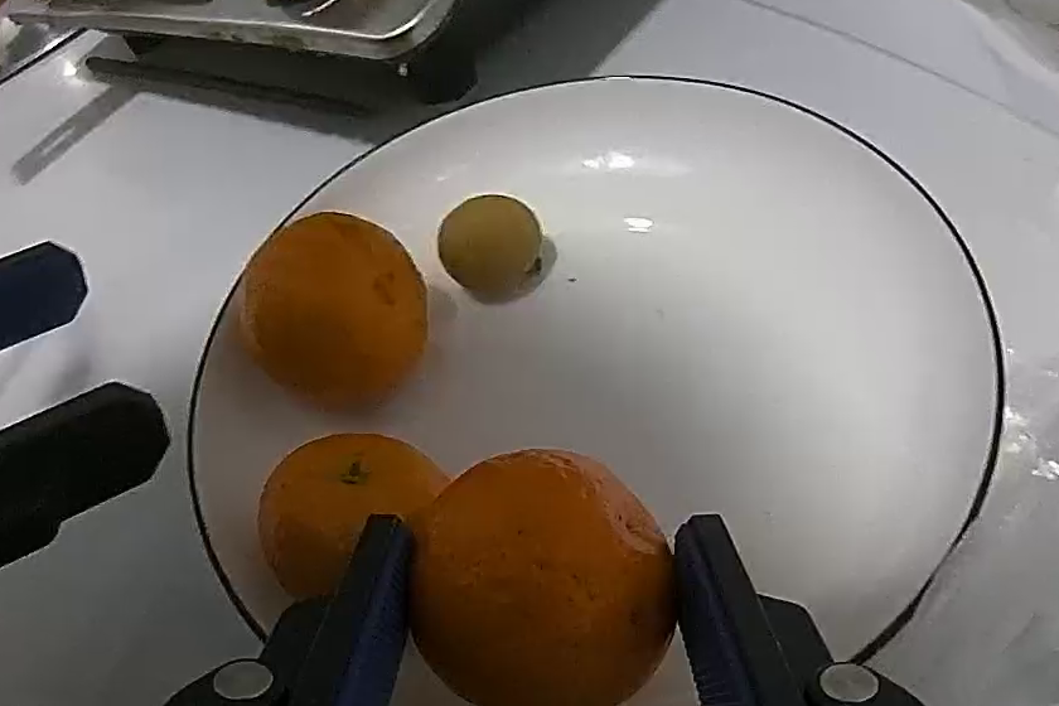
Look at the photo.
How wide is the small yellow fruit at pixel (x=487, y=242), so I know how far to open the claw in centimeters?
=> 2.5 cm
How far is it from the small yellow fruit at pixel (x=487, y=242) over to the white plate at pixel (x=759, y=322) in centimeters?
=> 6.8 cm
